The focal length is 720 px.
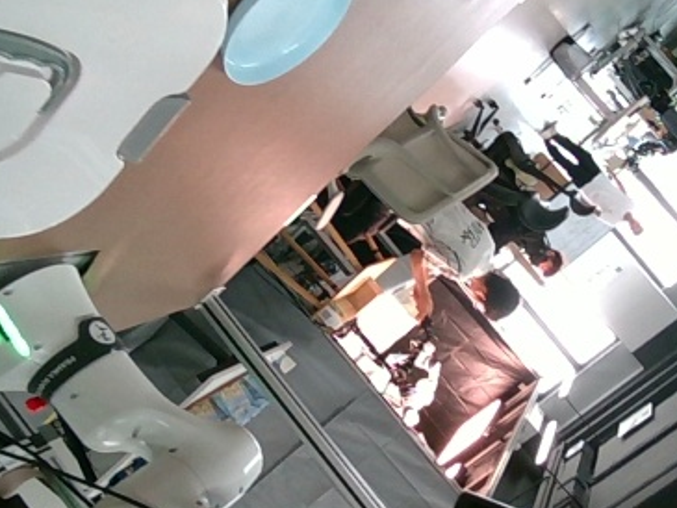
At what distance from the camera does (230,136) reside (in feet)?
3.335

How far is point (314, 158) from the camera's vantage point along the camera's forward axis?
133.1 centimetres

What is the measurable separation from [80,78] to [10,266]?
0.548 meters

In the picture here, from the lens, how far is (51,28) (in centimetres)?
38.7

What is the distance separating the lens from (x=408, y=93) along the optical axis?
54.12 inches

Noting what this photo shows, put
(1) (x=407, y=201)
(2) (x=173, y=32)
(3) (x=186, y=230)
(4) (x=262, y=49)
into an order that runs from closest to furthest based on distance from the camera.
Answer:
(2) (x=173, y=32), (4) (x=262, y=49), (3) (x=186, y=230), (1) (x=407, y=201)

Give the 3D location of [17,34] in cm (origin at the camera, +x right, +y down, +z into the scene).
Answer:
(-15.7, -10.8, 37.6)

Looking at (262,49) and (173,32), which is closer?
(173,32)

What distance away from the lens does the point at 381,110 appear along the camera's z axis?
4.427ft

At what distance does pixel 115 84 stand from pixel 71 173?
82 mm

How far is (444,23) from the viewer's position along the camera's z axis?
1187 mm

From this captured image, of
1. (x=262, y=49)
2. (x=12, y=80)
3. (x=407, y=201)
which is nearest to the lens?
(x=12, y=80)

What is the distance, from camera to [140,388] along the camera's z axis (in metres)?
0.936

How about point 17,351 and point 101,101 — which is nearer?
point 101,101

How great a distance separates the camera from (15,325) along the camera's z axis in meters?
0.908

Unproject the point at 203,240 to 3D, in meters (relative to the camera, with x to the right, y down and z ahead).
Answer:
(-0.232, -0.022, 1.284)

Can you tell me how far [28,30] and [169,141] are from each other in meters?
0.543

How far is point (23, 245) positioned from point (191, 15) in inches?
21.10

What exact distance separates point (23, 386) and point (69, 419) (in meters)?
0.094

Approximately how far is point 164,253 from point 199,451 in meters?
0.405

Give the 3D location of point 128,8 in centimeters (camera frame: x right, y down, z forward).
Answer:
(-11.4, -13.4, 41.3)

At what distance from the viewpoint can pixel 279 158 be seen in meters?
1.216

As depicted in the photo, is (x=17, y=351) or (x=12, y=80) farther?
(x=17, y=351)
